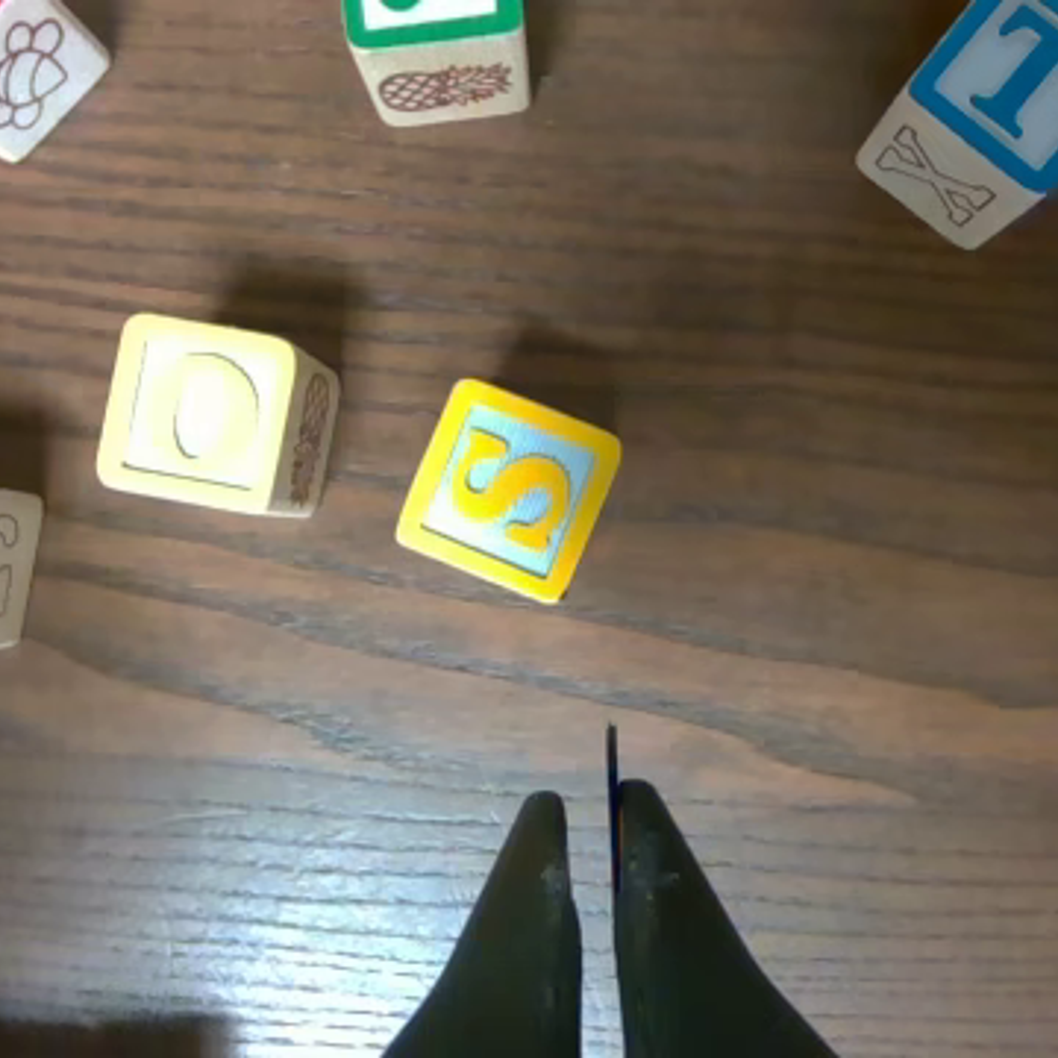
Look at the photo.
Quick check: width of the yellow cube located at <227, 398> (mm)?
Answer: 38 millimetres
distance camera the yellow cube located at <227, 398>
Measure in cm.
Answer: Estimated at 15.7 centimetres.
